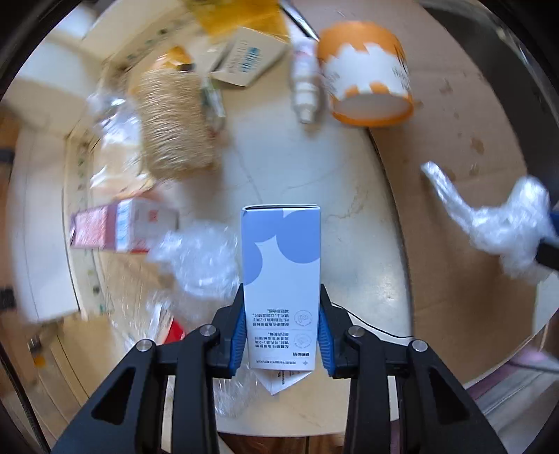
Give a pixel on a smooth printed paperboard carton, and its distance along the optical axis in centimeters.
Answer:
(280, 279), 8.5 centimeters

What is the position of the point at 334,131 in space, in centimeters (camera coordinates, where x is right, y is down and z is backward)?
(2.9, -5.4, -9.8)

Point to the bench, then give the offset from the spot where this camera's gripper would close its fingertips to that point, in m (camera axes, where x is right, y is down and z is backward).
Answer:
[314, 174], offset (0.018, -0.065, 0.029)

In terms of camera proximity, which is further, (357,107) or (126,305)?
(126,305)

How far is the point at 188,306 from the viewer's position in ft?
0.400

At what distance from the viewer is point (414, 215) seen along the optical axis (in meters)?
0.091

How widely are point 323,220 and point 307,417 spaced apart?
13.4cm

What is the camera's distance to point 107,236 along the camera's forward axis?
0.091m

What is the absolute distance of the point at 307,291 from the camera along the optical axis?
0.085m

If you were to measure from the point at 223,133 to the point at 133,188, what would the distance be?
0.079 metres

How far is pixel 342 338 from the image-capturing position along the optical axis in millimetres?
73

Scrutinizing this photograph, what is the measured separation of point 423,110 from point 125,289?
23.2 cm

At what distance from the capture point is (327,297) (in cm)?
9.7

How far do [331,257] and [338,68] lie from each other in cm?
8.8

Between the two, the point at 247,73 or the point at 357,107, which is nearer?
the point at 357,107

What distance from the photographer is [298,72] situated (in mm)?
99

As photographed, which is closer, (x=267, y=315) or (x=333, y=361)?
(x=333, y=361)

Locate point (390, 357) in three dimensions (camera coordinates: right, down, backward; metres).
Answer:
(0.041, 0.044, -0.062)

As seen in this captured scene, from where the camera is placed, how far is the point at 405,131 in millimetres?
86
